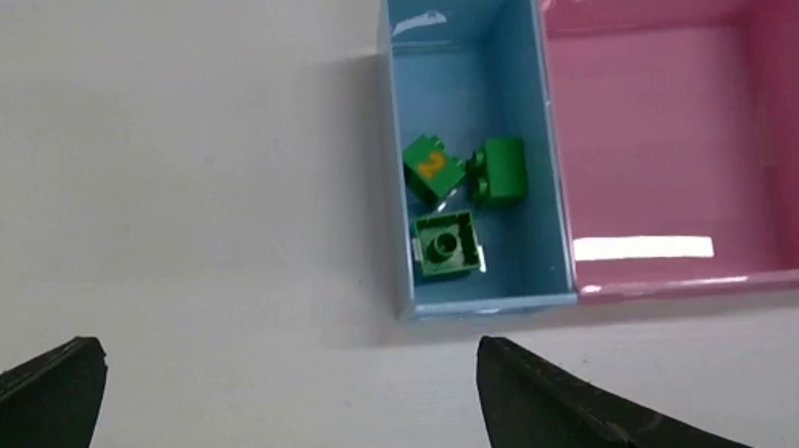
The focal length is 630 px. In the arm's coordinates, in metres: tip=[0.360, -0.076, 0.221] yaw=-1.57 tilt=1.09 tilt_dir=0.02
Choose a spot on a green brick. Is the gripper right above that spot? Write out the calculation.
Green brick: pixel (436, 172)
Where the gripper would land: (312, 385)
Error right in the picture ≈ 0.067 m
Error up in the picture ≈ 0.108 m
Picture right, in the arm's axes = (cos(yaw), sin(yaw)) = (cos(-1.57), sin(-1.57)) = (0.001, -1.000)
Picture up, in the arm's axes = (-sin(yaw), cos(yaw)) = (1.000, 0.001)
Move = error right * picture right + error up * picture up = 0.067 * (0.001, -1.000) + 0.108 * (1.000, 0.001) = (0.108, -0.067) m
Target = tip + move = (0.360, -0.076) + (0.108, -0.067) = (0.468, -0.143) m
Distance to move = sqrt(0.108^2 + (-0.067)^2) = 0.127 m
Lined up (within 0.02 m)? 0.127 >= 0.02, so no
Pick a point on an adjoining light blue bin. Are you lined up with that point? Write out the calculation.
Adjoining light blue bin: pixel (460, 39)
Where the gripper would land: (312, 385)
Error right in the picture ≈ 0.089 m
Error up in the picture ≈ 0.198 m
Picture right, in the arm's axes = (cos(yaw), sin(yaw)) = (cos(-1.57), sin(-1.57)) = (0.001, -1.000)
Picture up, in the arm's axes = (-sin(yaw), cos(yaw)) = (1.000, 0.001)
Move = error right * picture right + error up * picture up = 0.089 * (0.001, -1.000) + 0.198 * (1.000, 0.001) = (0.198, -0.089) m
Target = tip + move = (0.360, -0.076) + (0.198, -0.089) = (0.558, -0.165) m
Distance to move = sqrt(0.198^2 + (-0.089)^2) = 0.217 m
Lined up (within 0.02 m)? 0.217 >= 0.02, so no
